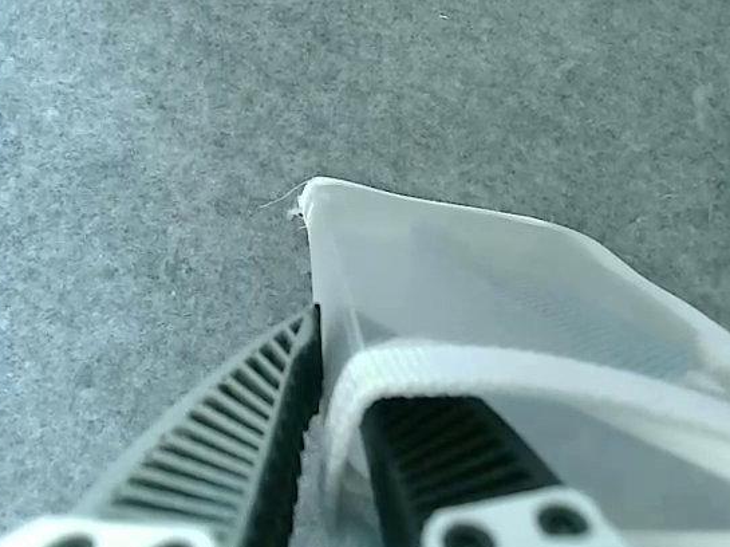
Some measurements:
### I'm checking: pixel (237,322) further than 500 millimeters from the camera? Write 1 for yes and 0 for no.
0

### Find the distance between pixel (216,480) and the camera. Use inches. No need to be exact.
3 inches.

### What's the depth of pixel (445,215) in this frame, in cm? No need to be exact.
32 centimeters.

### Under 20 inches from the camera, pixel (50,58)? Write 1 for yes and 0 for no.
1

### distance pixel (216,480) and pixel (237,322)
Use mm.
207 millimeters.

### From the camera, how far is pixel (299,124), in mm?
325 millimeters.

